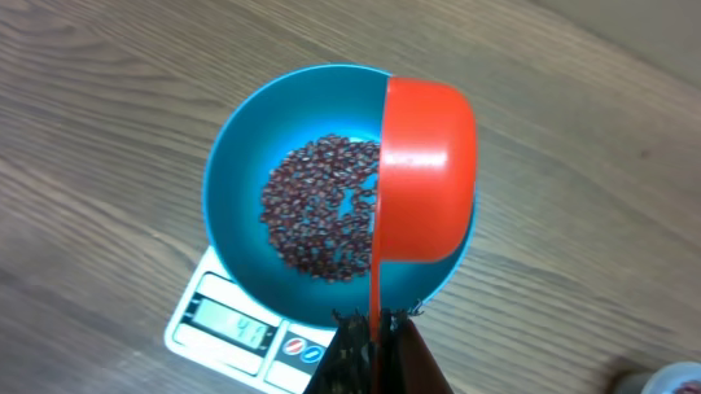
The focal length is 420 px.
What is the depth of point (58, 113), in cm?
34.0
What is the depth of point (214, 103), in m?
0.362
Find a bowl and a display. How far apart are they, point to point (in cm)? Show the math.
Bowl: pixel (321, 101), depth ≈ 29.6 cm
Display: pixel (218, 318), depth ≈ 30.7 cm
Offset in the image plane ≈ 17.4 cm
Depth offset = 30.7 − 29.6 = 1.1 cm
Distance = √(offset in the image plane² + depth offset²) = √(17.4² + 1.1²) = 17.4 cm
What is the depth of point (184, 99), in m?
0.359
